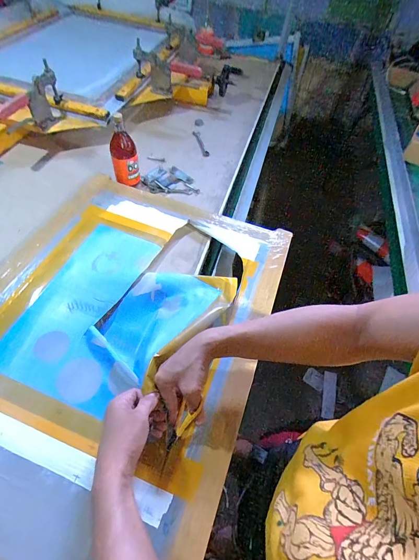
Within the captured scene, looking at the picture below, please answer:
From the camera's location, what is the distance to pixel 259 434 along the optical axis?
480mm

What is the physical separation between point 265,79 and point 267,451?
1271 millimetres

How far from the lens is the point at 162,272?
63.0 cm

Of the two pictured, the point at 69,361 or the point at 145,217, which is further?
the point at 145,217

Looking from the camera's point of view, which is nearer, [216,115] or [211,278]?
[211,278]

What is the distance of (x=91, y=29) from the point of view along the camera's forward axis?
124.3 cm

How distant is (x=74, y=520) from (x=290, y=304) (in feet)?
6.137

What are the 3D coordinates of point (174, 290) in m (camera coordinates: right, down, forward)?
(-0.072, 0.021, 0.607)

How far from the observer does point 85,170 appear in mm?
813

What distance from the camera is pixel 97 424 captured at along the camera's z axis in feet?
1.473

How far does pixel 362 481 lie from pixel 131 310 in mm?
436

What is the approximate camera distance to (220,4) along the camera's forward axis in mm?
1704

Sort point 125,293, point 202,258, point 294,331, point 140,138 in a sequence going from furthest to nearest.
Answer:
point 140,138 > point 202,258 > point 125,293 > point 294,331

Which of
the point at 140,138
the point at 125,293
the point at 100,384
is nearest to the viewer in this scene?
the point at 100,384

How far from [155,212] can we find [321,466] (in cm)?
58.9

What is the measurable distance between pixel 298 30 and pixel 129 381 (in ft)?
6.521

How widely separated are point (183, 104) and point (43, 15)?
0.794 meters

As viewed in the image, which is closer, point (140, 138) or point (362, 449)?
point (362, 449)

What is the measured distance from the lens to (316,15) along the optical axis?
4.888 feet

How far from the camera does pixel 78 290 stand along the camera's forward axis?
0.578 meters

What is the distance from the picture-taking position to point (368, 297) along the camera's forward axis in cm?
184.1

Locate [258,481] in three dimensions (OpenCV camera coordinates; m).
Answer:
(0.074, 0.306, 0.448)

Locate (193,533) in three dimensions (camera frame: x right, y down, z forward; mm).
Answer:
(-21, 337, 393)
